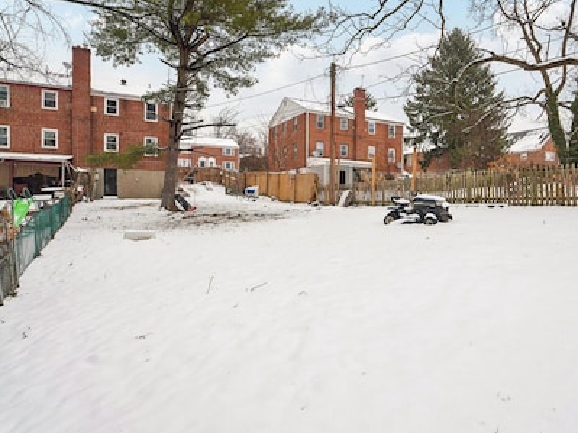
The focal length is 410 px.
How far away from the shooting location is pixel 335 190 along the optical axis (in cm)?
2142

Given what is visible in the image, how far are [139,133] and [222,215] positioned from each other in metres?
17.4

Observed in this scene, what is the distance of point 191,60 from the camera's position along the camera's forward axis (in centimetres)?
1980

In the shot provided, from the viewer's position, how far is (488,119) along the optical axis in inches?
1011

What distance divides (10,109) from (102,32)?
599 inches

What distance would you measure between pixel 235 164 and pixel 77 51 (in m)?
29.0

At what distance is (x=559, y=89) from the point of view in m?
15.8

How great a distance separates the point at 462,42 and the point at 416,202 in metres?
26.0

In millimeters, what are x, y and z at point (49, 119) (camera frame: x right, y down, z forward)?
(-15637, -6542, 29706)

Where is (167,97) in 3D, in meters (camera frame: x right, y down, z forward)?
(-5.26, -5.32, 19.03)

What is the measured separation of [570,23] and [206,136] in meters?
52.0

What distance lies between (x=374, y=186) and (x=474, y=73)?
17417 millimetres

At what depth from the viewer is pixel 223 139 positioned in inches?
2346

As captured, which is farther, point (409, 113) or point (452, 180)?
point (409, 113)

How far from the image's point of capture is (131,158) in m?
18.9

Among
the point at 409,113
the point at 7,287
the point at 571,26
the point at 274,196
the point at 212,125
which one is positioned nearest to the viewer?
the point at 7,287

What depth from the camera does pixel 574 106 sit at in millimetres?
15793

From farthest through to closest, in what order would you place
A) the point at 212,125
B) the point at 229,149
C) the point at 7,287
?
1. the point at 229,149
2. the point at 212,125
3. the point at 7,287

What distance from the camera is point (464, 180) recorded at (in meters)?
14.6

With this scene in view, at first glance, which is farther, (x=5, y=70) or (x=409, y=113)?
(x=409, y=113)

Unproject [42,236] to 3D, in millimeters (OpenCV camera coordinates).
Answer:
(-5852, 467, 10885)

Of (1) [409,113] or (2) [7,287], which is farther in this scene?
(1) [409,113]

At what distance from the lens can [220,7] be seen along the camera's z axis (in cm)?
1449
